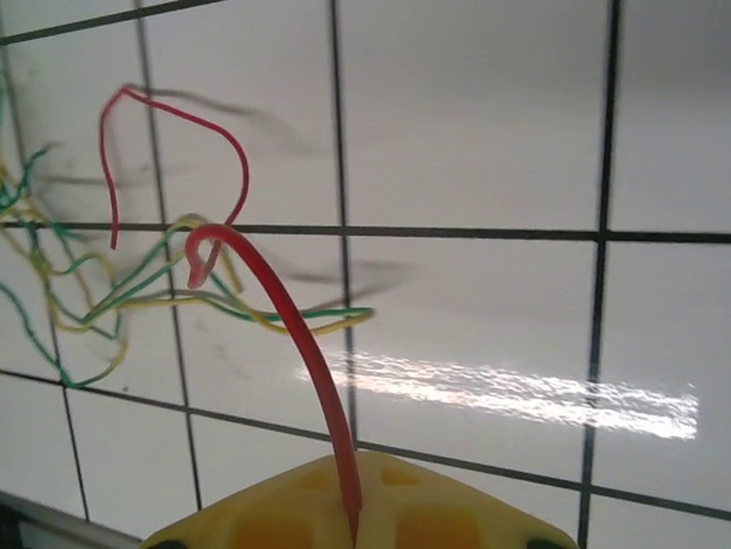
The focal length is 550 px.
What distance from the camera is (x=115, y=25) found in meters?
0.254

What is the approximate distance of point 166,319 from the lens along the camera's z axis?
28.3 cm

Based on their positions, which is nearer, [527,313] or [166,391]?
[527,313]

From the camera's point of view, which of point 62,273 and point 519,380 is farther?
point 62,273

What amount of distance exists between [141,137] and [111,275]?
79mm

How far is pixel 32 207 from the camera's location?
0.305 m

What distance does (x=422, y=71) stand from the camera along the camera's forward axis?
205 millimetres

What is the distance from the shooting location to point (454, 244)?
0.215 m

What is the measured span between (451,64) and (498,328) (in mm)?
101

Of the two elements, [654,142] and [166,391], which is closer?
[654,142]

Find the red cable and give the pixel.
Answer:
(309,359)

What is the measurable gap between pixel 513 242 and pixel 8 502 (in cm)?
41.0

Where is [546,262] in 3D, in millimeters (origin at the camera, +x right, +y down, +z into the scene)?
(66, -4, 203)

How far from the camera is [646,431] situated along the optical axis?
0.665 ft

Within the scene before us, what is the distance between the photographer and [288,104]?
0.229 m

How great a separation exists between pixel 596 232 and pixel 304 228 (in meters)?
0.117

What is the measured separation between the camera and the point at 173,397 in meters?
0.295

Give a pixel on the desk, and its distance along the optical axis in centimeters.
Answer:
[480,124], 20.1 centimeters

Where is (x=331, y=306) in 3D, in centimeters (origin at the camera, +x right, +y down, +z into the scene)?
(-1.5, 1.4, 24.3)
